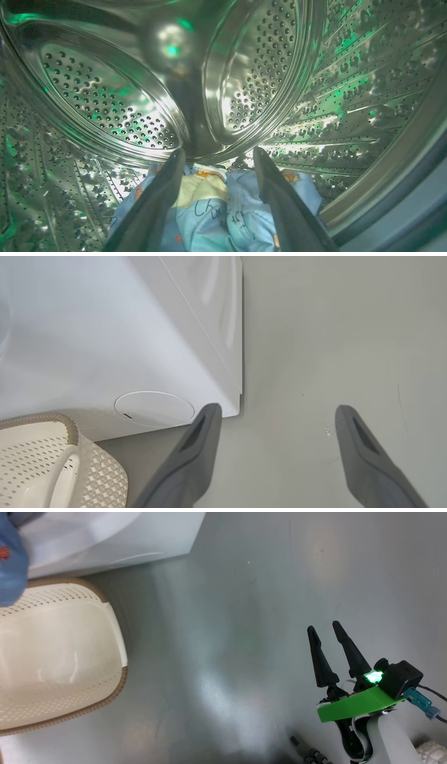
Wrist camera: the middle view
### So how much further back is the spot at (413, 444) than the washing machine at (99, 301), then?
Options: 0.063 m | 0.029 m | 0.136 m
0.063 m

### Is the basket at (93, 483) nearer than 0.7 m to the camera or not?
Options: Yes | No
Yes

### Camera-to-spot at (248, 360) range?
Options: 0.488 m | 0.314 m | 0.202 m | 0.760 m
0.488 m

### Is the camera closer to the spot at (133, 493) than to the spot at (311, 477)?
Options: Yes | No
No

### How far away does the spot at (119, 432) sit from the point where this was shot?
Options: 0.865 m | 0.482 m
0.482 m

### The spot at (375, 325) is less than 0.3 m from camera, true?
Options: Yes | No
No

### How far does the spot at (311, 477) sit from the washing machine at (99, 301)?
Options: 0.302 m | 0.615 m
0.302 m

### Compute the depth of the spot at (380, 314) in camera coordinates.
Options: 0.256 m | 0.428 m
0.428 m

